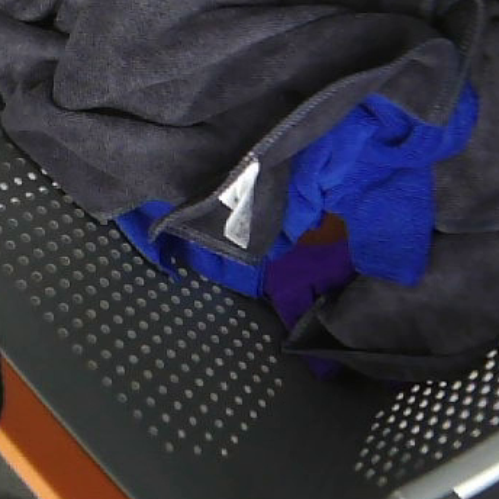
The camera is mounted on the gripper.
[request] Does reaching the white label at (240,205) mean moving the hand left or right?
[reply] left
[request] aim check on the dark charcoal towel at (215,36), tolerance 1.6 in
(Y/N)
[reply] Y
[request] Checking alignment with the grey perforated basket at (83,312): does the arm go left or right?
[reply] left
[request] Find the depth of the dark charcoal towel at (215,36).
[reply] about 12.5 in
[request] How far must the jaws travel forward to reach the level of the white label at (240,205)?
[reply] about 7.1 in
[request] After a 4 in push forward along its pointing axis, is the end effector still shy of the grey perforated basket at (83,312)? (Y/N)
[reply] Y
